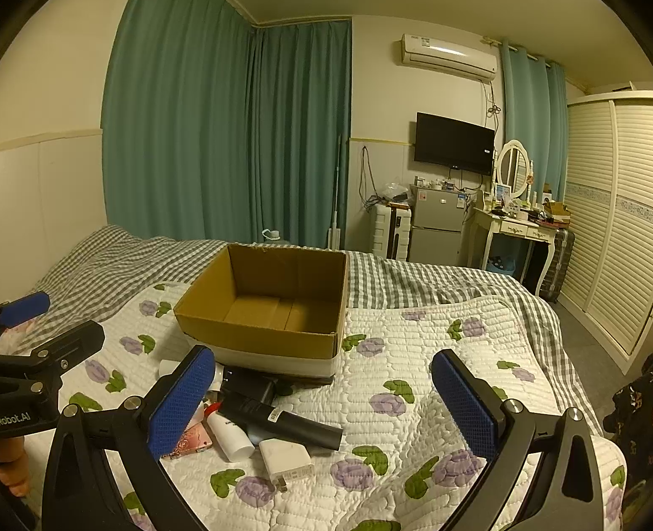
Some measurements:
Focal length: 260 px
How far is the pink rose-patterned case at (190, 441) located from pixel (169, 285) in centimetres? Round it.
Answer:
~36 centimetres
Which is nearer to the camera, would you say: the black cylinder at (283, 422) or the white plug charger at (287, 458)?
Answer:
the white plug charger
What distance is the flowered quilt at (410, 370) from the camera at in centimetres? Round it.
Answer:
35 centimetres.
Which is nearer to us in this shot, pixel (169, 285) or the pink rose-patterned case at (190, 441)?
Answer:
Looks like the pink rose-patterned case at (190, 441).
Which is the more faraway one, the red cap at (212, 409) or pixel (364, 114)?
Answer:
That's pixel (364, 114).
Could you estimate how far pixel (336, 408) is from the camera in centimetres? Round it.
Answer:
Estimated at 30 centimetres.
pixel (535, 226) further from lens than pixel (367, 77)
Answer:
nope
